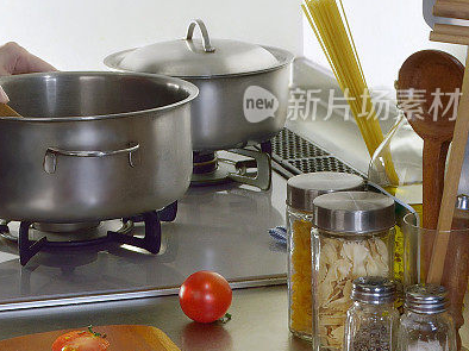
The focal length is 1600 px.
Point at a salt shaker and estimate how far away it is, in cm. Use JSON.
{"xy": [370, 331], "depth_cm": 123.4}
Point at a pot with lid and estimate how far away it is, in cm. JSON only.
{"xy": [220, 83], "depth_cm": 176.5}
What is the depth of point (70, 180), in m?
1.497
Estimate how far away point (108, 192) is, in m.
1.505
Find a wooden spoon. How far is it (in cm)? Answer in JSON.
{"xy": [431, 116], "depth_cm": 127.0}
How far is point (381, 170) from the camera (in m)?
1.443
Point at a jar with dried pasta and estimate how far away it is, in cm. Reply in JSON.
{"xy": [345, 259], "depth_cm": 127.7}
